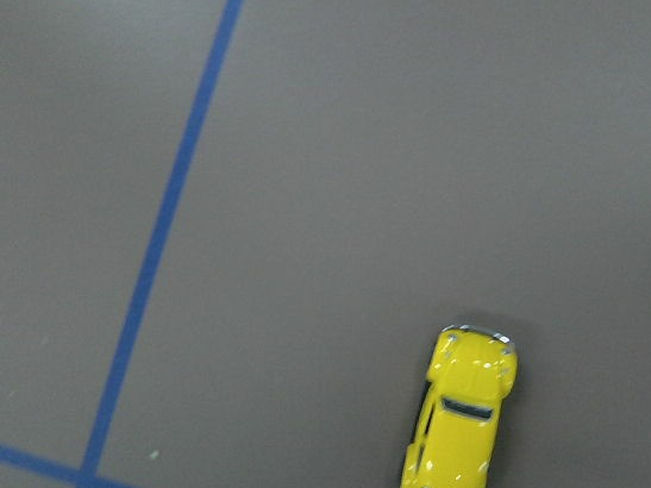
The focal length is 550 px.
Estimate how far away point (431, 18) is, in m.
0.310
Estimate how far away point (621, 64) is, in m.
0.311
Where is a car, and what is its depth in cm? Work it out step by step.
Location: (474, 361)
Endpoints: (419, 417), (494, 437)
Size in pixels = sqrt((494 - 419)**2 + (437 - 417)**2) = 78 px
Actual size ~ 4.1 cm
Distance = focal length * actual size / size in pixels = 550 * 4.1 / 78 = 28.9 cm
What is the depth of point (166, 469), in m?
0.315
